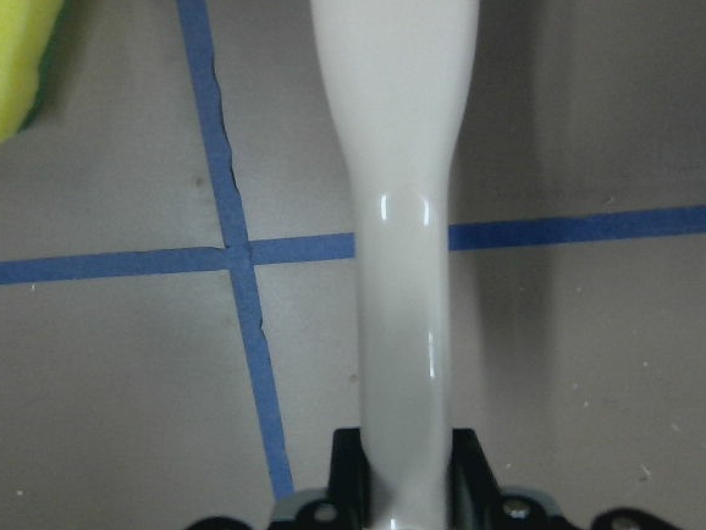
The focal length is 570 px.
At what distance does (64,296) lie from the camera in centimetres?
23.5

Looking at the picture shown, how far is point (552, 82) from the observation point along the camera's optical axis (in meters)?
0.184

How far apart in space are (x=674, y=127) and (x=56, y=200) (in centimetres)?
22.4

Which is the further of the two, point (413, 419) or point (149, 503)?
point (149, 503)

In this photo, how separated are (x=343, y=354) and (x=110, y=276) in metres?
0.099

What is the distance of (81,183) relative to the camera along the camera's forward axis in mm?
217

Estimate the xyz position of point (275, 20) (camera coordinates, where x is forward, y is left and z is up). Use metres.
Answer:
(0.188, 0.026, 0.081)

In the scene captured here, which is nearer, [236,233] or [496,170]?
[496,170]

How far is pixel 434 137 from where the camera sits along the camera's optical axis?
0.426ft

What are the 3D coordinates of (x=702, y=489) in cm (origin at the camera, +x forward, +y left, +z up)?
(22.9, -14.3, -9.2)

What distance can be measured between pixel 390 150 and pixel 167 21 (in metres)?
0.111

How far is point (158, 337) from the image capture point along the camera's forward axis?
0.237m

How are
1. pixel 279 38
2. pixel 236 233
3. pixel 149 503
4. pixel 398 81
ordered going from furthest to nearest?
pixel 149 503 → pixel 236 233 → pixel 279 38 → pixel 398 81

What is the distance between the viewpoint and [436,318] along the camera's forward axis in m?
0.133

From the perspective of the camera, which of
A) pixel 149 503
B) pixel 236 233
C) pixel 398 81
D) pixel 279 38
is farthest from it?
pixel 149 503

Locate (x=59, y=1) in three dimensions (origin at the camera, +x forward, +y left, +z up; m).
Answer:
(0.180, 0.094, 0.084)

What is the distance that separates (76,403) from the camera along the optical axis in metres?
0.254

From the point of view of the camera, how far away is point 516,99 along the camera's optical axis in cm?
18.7

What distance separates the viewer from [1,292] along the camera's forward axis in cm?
23.9

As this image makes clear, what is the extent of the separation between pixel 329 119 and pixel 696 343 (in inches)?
6.23

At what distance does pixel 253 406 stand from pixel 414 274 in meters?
0.137

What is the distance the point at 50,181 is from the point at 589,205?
200 millimetres

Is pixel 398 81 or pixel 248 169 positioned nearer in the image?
pixel 398 81
